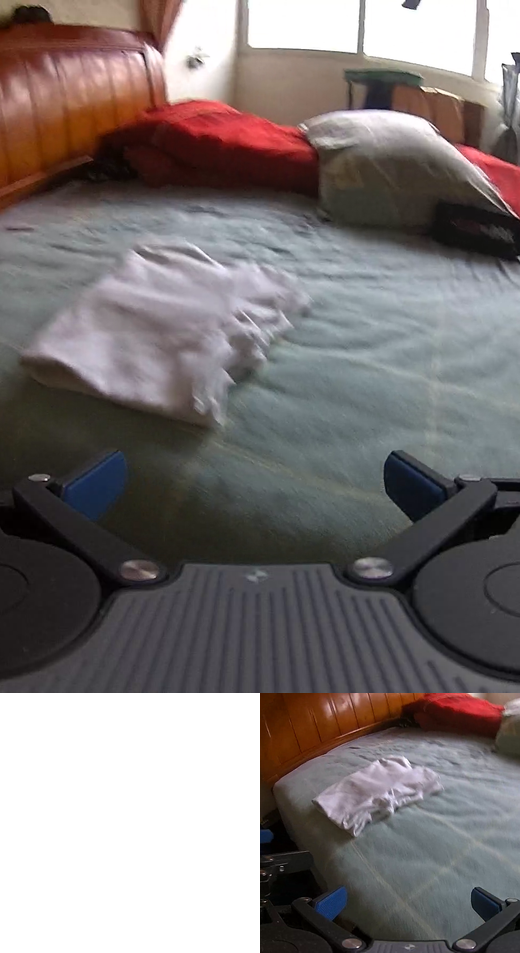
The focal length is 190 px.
(1) Camera distance of the wooden headboard located at 333,713?
A: 190.3 cm B: 94.8 cm
Solution: B
(2) What distance separates pixel 472,770 from the wooden headboard located at 333,713?
A: 135.0 cm B: 86.4 cm C: 55.4 cm D: 210.8 cm
Solution: B
(3) Which is the closer of the two, pixel 401,728 or pixel 462,818?
A: pixel 462,818 B: pixel 401,728
Solution: A
(4) Can you tell me whether pixel 472,770 or pixel 512,826 is closer to the camera?
A: pixel 512,826 B: pixel 472,770
Solution: A
(5) Camera-to-pixel 396,886 range?
A: 25.1 cm B: 36.1 cm
Solution: A
(6) Depth-wise, how much farther is pixel 501,717 than pixel 456,851?
A: 39.7 cm B: 19.3 cm
Solution: A
(7) how far is it pixel 462,818 to pixel 396,886
A: 17.5 cm B: 34.8 cm
Solution: A
(8) What distance separates pixel 456,851 from pixel 501,717?
A: 160.1 cm B: 76.7 cm
Solution: B
